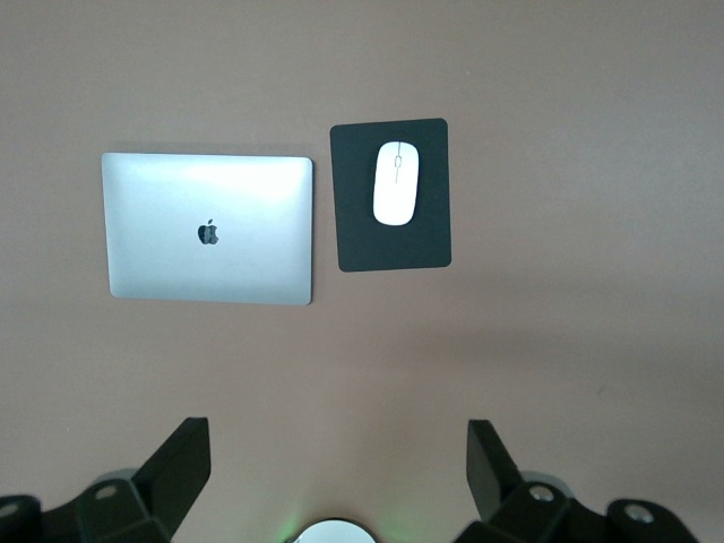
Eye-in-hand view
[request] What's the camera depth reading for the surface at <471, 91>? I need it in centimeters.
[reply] Somewhere near 60.0 centimeters.
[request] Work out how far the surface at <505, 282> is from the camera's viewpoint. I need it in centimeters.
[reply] 64.2 centimeters from the camera.
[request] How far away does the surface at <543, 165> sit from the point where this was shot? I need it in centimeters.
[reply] Somewhere near 61.3 centimeters.
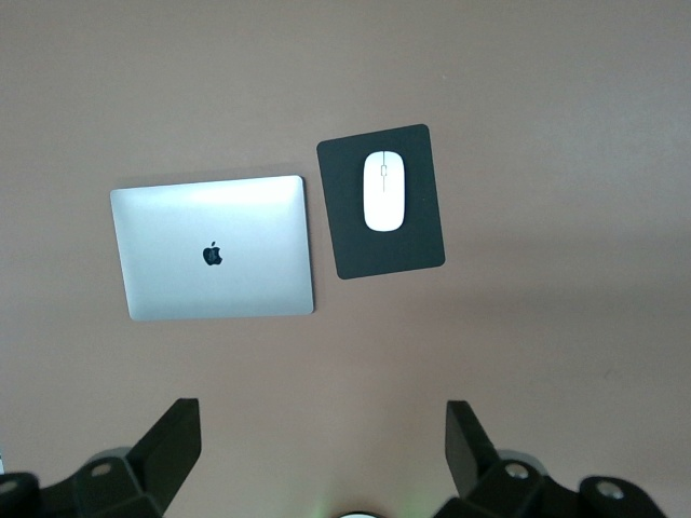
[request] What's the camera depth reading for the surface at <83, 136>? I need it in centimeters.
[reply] Somewhere near 63.7 centimeters.
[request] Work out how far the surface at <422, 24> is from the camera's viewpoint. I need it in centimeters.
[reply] 57.3 centimeters from the camera.
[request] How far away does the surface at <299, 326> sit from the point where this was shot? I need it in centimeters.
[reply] Somewhere near 66.3 centimeters.
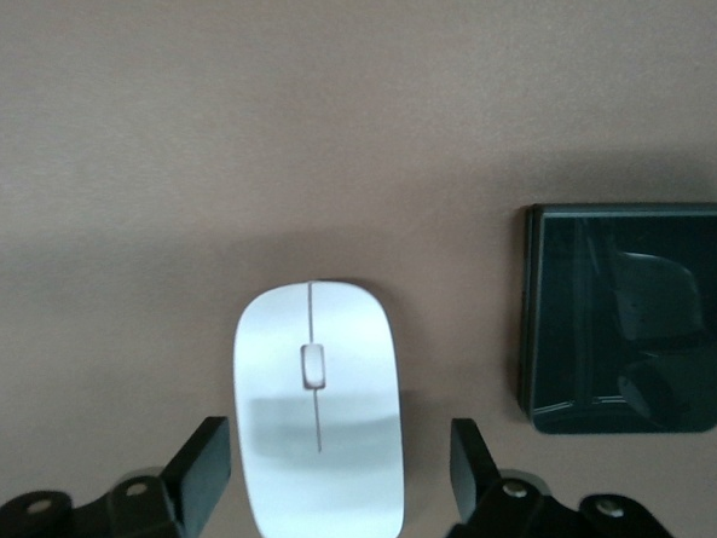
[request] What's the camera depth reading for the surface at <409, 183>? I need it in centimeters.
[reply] Somewhere near 16.6 centimeters.
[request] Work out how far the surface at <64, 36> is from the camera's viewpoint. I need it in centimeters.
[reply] 16.1 centimeters from the camera.
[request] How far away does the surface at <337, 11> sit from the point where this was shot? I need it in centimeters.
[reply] Somewhere near 15.7 centimeters.
